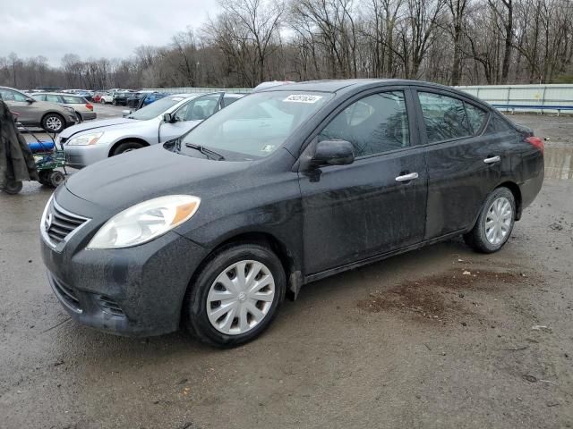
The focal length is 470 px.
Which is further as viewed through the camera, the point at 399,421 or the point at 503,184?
the point at 503,184

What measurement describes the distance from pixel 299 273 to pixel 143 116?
257 inches

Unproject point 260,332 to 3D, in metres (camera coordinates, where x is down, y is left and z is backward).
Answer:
(0.80, 0.17, -3.22)

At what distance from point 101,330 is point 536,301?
3.26 metres

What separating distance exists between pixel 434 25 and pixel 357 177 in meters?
45.8

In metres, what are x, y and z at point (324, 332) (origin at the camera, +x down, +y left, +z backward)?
(0.83, -0.27, -3.33)

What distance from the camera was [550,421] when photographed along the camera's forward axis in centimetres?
245

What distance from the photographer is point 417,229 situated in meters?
3.99

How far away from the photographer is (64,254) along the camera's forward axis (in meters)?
2.77

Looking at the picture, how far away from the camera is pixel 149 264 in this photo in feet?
8.72

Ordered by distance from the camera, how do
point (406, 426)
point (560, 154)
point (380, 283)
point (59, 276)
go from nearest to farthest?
point (406, 426) → point (59, 276) → point (380, 283) → point (560, 154)

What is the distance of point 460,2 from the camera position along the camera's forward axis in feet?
137

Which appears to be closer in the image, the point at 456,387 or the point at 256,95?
the point at 456,387

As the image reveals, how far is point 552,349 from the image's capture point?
3.11 metres

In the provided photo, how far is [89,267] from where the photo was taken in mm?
2691

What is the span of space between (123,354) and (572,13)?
45938mm

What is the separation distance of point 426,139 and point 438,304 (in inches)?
53.9

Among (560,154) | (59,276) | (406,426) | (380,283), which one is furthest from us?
(560,154)

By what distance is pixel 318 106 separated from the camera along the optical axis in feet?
11.5

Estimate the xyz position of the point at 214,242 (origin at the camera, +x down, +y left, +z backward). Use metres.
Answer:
(0.17, 0.43, -2.83)

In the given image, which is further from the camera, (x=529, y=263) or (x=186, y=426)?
(x=529, y=263)

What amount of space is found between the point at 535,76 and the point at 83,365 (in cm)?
4654

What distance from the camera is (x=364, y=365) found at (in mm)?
2943
